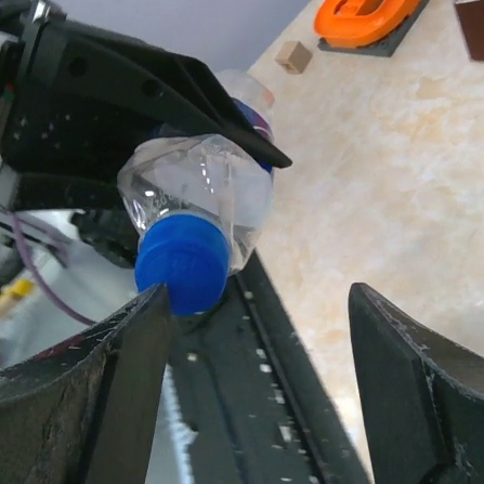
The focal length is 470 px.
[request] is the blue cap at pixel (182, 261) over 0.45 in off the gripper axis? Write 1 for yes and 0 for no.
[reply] 1
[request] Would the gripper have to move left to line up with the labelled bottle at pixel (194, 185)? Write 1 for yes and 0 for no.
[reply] 1
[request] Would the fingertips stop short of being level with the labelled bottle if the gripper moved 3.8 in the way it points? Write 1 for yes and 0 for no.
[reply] 0
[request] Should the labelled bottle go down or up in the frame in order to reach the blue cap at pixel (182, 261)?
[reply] down
